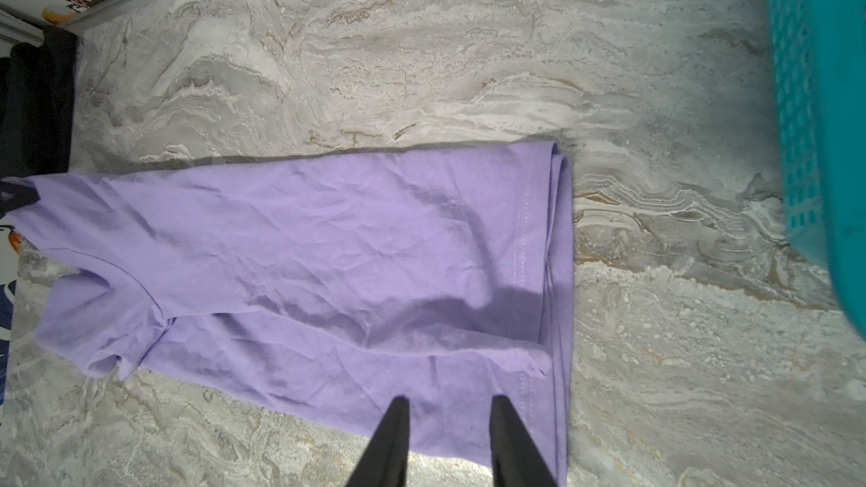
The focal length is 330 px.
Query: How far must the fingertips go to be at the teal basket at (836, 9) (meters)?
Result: ~0.172 m
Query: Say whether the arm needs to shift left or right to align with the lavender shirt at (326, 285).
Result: Left
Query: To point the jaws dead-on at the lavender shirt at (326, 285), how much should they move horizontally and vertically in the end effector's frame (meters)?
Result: Left by 0.118 m, down by 0.089 m
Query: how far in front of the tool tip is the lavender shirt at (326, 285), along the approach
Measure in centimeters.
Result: ~18.3 cm
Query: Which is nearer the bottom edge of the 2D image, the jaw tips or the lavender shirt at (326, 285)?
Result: The jaw tips
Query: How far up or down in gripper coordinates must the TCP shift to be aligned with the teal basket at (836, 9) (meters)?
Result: Up by 0.100 m
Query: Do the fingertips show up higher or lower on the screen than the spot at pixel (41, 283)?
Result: Lower
